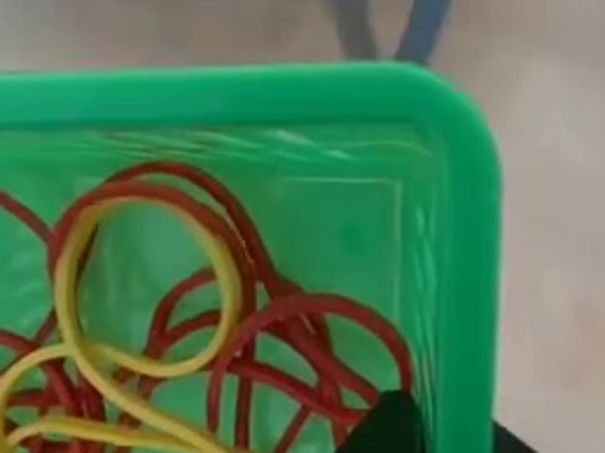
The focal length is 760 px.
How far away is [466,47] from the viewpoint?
1.182 ft

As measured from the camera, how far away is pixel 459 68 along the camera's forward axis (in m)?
0.359

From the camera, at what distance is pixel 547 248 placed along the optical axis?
33.0 centimetres

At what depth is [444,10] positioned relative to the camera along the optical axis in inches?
14.46

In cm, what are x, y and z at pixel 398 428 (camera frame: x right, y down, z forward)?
(1.1, 2.4, 8.8)

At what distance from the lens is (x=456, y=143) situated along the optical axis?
60 mm

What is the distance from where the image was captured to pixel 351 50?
374 millimetres

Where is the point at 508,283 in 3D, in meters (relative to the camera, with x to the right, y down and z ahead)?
(0.091, 0.025, 0.330)

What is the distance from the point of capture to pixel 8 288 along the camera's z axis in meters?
0.178

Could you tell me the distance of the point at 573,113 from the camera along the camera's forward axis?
0.342 m

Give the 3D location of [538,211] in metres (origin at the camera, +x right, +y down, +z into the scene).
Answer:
(0.106, -0.007, 0.335)

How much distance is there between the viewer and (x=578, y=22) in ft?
1.150
